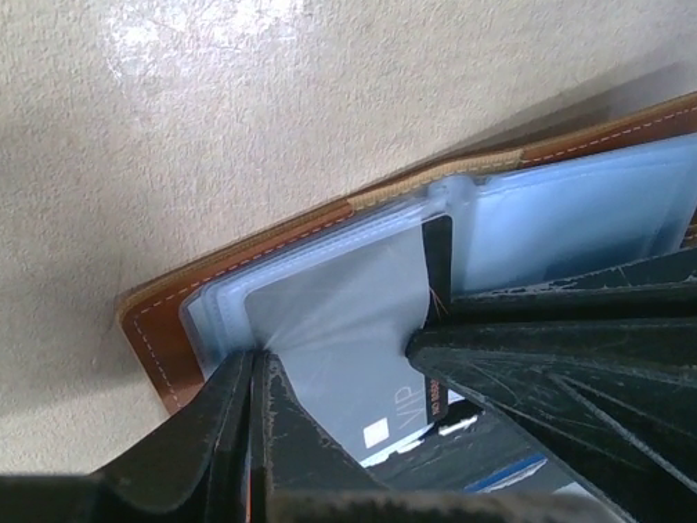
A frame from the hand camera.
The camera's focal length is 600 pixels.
Comparing point (414,269) with point (13,253), the nearer to the camera is point (13,253).
The camera sees point (94,291) at a depth of 11.7 cm.
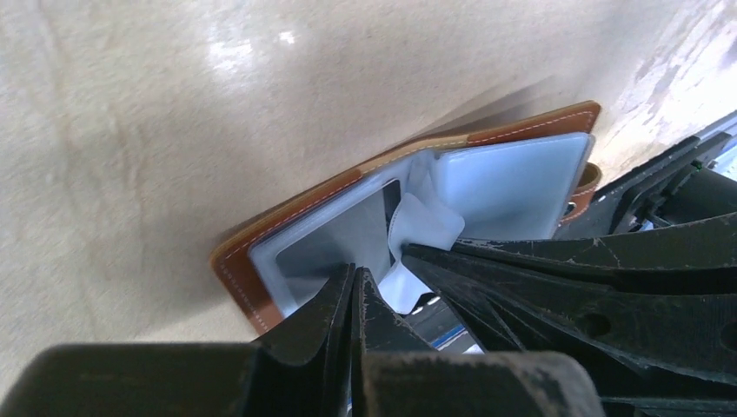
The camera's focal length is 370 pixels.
Comparing point (366,194) with point (305,112), the nearer to the camera is point (305,112).
The camera sees point (643,366) at a depth of 10.7 cm.
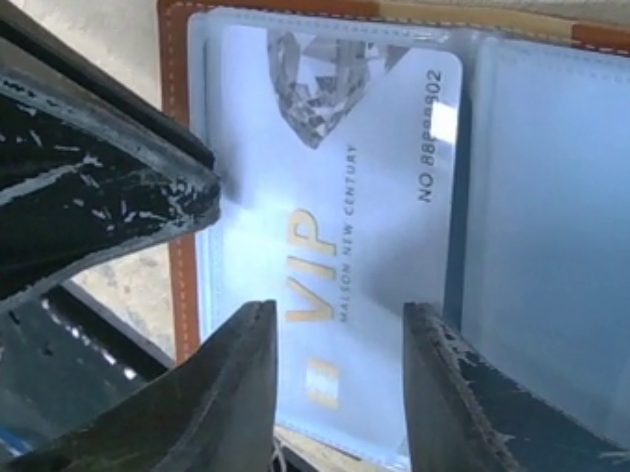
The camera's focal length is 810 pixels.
Comparing point (569,290) with point (220,246), the nearer to the camera is point (569,290).
The camera sees point (430,21) at a depth of 14.7 cm.
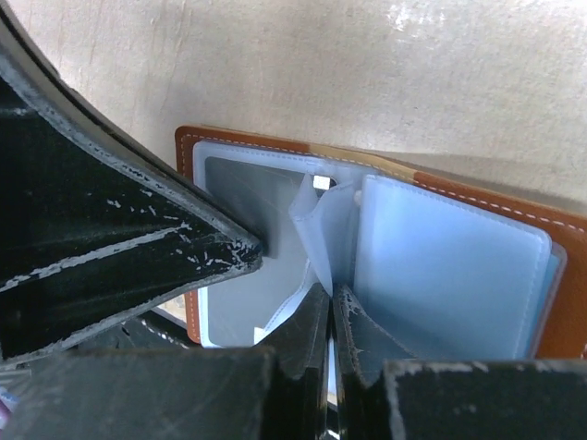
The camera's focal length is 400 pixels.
Comparing point (495,312) with point (209,312), the nearer to the camera is point (495,312).
The camera sees point (584,221) at a depth of 10.0 cm.
